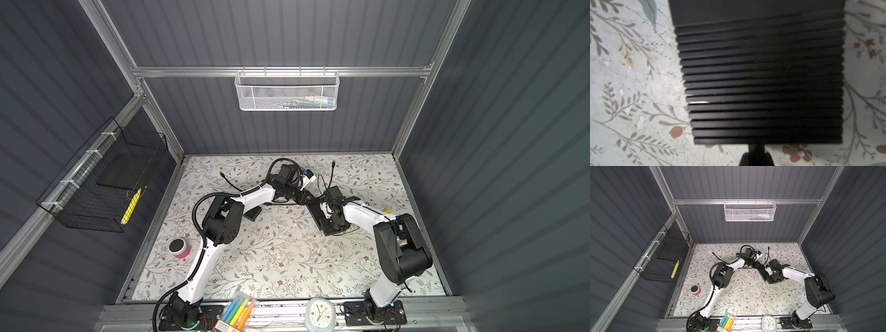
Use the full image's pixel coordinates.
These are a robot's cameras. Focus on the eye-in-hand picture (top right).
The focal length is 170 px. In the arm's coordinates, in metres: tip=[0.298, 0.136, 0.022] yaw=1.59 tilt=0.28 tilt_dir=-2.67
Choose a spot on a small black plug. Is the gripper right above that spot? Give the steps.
Small black plug: pixel (755, 149)
Going straight down, the gripper lands at: (758, 144)
Error right in the picture ≈ 0.001 m
Error up in the picture ≈ 0.014 m, ignoring height (the point only appears below the landing spot because of the viewpoint)
Picture right, in the arm's axes = (cos(yaw), sin(yaw)) = (cos(1.59), sin(1.59)) = (-0.019, 1.000)
Picture up, in the arm's axes = (-sin(yaw), cos(yaw)) = (-1.000, -0.019)
Move = error right × picture right + error up × picture up = 0.001 × (-0.019, 1.000) + 0.014 × (-1.000, -0.019) = (-0.014, 0.001) m
New position = tip + move = (0.298, 0.136) + (-0.014, 0.001) = (0.284, 0.137) m
Length of the move = √((-0.014)² + 0.001²) = 0.014 m
Lined up (within 0.02 m)? 0.014 < 0.02, so yes
